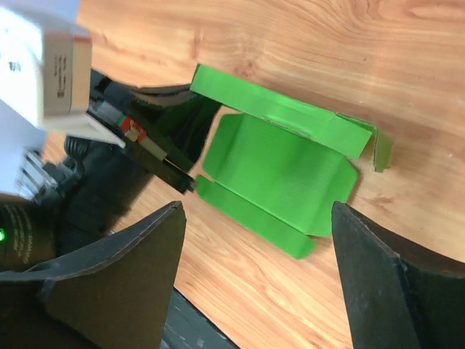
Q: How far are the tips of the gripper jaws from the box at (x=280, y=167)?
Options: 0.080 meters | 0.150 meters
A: 0.150 meters
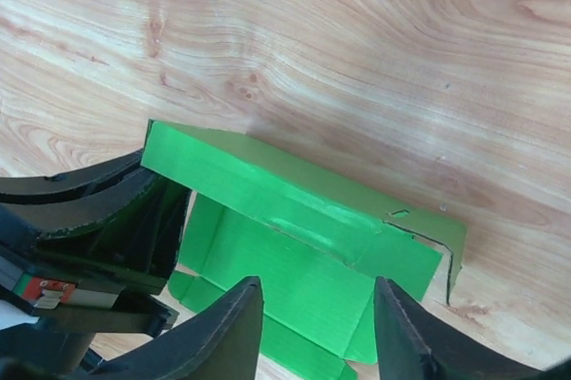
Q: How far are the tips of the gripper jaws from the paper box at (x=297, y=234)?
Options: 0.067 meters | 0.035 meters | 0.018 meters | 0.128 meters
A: 0.035 meters
